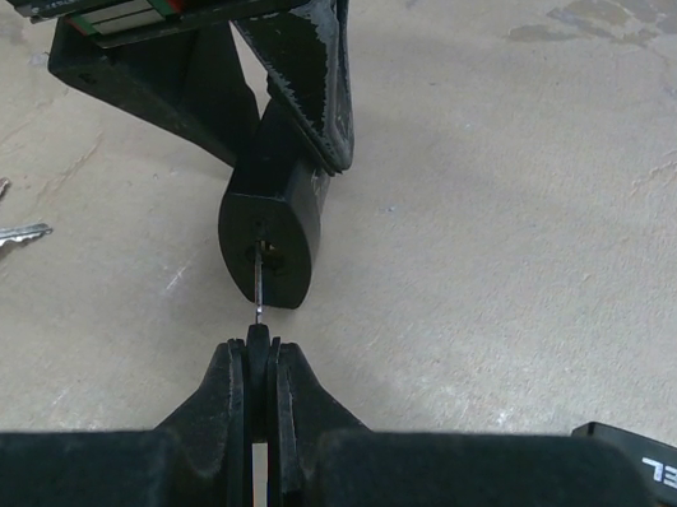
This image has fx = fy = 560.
Q1. Who's farther from the camera here, point [119, 187] or point [653, 468]?
Options: point [653, 468] | point [119, 187]
A1. point [119, 187]

Q2. Tell me the distance from the viewpoint to point [148, 80].
Options: 28.2 centimeters | 14.3 centimeters | 110.3 centimeters | 55.8 centimeters
A2. 14.3 centimeters

Q3. What is the true 3D distance from point [321, 80] to point [195, 125]?
Options: 7.1 centimeters | 4.6 centimeters | 10.9 centimeters
A3. 4.6 centimeters

Q4. What's the spatial distance between point [148, 80] and point [653, 468]?
Options: 8.1 centimeters | 4.0 centimeters | 16.7 centimeters | 1.9 centimeters
A4. 16.7 centimeters

Q5. Which is the closer of the two, point [321, 80] or point [353, 289]?
Options: point [321, 80] | point [353, 289]
A5. point [321, 80]

Q6. Point [195, 125] is how far from the camera?
Options: 32.5 centimeters | 129.3 centimeters | 64.8 centimeters | 16.3 centimeters
A6. 16.3 centimeters

Q7. how far away is point [332, 105] from the camera in this shot
Options: 8.1 centimeters | 4.4 centimeters | 15.0 centimeters
A7. 15.0 centimeters

